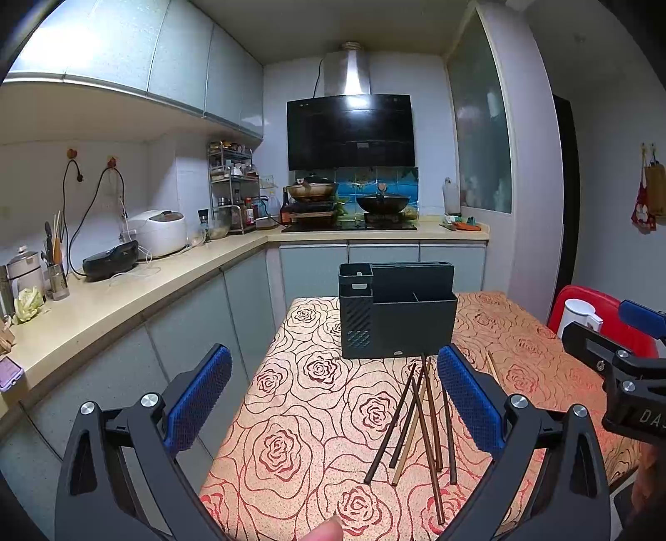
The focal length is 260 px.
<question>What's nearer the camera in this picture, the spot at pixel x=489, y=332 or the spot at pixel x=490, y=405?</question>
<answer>the spot at pixel x=490, y=405</answer>
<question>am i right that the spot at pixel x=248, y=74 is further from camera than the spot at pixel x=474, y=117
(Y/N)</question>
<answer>Y</answer>
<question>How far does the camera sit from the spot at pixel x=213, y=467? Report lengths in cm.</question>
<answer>approx. 22.8 cm</answer>
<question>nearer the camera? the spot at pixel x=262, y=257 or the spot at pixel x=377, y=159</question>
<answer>the spot at pixel x=262, y=257</answer>
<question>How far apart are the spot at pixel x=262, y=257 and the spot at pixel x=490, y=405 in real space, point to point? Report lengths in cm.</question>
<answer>approx. 133.2 cm</answer>
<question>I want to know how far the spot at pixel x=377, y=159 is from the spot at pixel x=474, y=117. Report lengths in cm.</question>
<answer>approx. 69.8 cm</answer>
